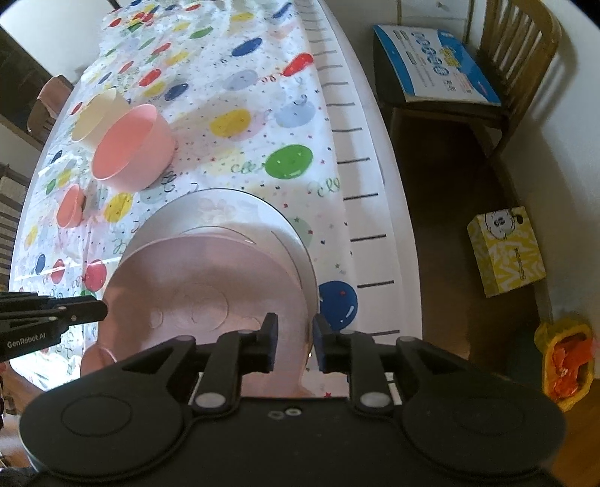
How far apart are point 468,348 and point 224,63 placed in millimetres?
1055

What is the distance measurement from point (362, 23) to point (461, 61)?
365 millimetres

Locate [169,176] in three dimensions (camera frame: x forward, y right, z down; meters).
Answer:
(0.303, -0.149, -0.094)

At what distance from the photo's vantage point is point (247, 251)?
0.557ft

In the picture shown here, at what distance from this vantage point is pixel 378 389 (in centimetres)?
6.0

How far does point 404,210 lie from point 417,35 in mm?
892

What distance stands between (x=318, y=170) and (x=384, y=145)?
0.07m

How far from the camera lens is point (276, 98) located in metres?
0.30

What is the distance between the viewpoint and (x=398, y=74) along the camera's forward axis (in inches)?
24.31

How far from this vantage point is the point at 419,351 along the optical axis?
0.08 metres

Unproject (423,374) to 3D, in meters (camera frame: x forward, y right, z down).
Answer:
(0.063, 0.034, 0.031)

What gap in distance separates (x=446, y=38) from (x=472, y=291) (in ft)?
3.00

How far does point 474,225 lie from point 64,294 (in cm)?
112.1

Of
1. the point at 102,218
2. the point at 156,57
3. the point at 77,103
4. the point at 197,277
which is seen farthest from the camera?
the point at 77,103

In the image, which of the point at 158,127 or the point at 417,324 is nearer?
the point at 417,324

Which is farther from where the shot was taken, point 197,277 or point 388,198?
point 388,198

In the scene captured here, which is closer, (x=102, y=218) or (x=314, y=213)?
(x=314, y=213)

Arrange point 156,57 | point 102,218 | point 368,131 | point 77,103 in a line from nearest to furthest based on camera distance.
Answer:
point 368,131
point 102,218
point 156,57
point 77,103

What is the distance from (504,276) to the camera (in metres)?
0.74

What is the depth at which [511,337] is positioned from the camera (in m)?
0.76

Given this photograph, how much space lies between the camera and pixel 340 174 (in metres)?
0.25

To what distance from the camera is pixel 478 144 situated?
0.97 meters

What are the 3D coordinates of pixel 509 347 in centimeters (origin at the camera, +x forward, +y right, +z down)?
(75.5, 78.8, 33.7)
